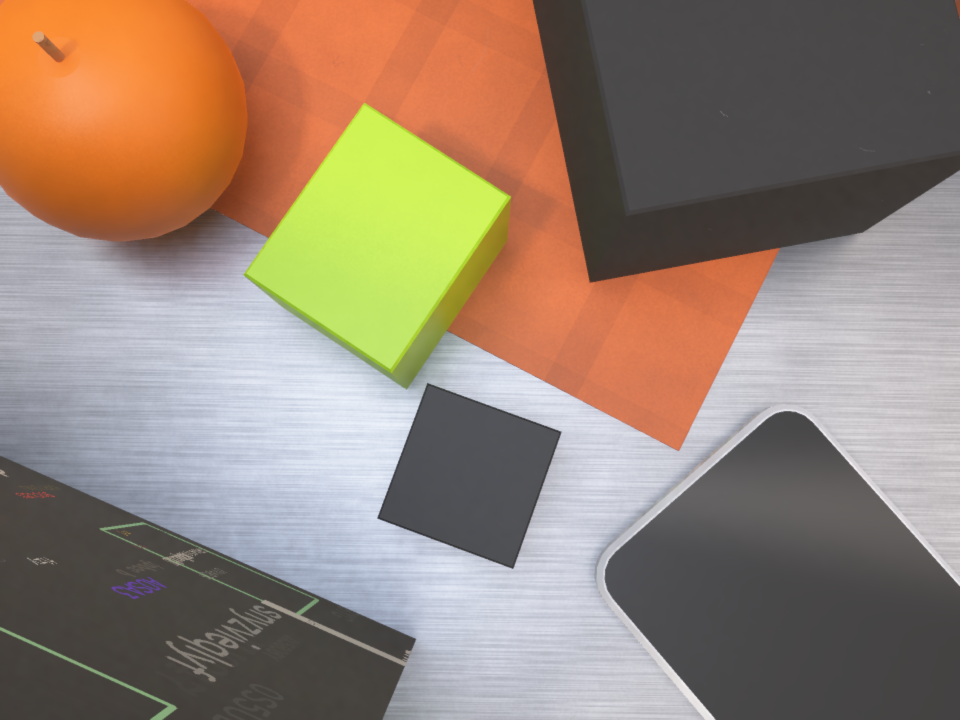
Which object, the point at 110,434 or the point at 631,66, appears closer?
the point at 631,66

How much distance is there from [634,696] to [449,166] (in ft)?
0.495

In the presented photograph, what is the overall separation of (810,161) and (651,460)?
3.90 inches

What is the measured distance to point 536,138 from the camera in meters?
0.278

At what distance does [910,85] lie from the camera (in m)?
0.204

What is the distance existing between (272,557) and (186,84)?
0.128 metres

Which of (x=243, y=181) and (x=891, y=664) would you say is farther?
(x=243, y=181)

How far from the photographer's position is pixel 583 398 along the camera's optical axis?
0.269 metres

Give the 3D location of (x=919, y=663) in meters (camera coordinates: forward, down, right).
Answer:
(0.253, 0.081, 0.117)

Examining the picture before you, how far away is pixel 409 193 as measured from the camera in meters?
0.230

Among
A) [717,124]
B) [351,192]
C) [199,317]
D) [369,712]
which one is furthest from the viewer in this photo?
[199,317]

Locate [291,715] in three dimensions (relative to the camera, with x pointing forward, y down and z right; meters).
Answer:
(0.157, 0.059, -0.031)

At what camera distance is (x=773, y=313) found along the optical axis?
0.273 metres

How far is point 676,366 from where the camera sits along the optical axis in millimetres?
270

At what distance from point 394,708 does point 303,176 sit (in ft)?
0.501

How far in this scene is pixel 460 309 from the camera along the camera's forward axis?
0.887ft

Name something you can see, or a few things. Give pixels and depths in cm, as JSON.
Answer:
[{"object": "block", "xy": [384, 245], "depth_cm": 22.8}]

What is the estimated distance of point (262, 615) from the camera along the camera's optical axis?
21.5 cm
